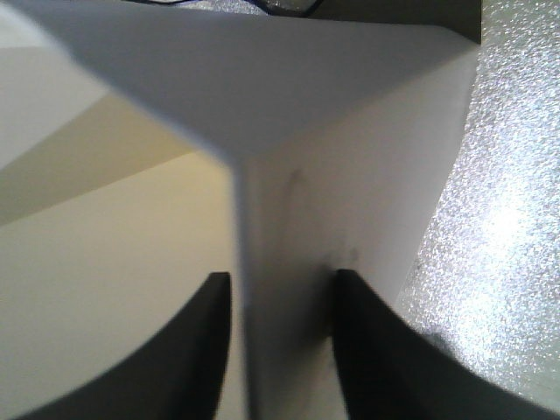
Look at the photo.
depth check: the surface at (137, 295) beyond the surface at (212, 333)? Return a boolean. True
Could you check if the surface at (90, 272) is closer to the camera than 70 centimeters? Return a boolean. True
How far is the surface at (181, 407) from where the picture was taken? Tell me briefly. Estimated at 7 centimeters.
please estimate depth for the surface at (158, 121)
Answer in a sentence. The camera is 8 centimeters from the surface at (158, 121).
